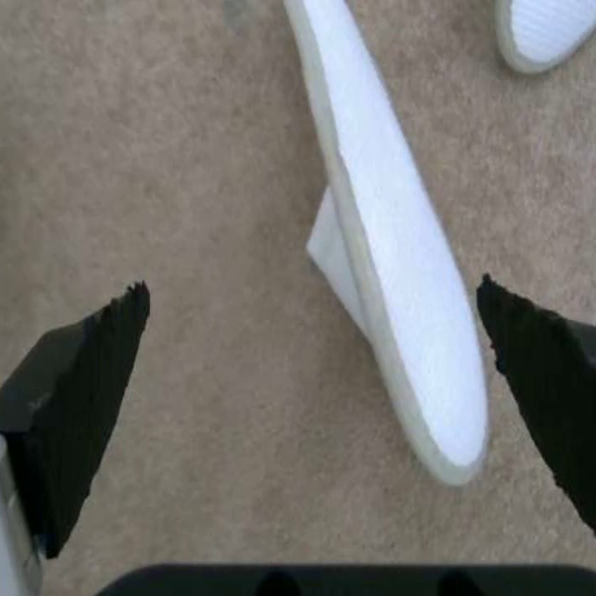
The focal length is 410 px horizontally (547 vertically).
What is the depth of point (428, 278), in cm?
22.2
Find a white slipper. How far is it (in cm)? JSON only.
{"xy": [378, 244], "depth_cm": 20.9}
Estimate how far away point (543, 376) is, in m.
0.10
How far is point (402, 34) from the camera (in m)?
0.30
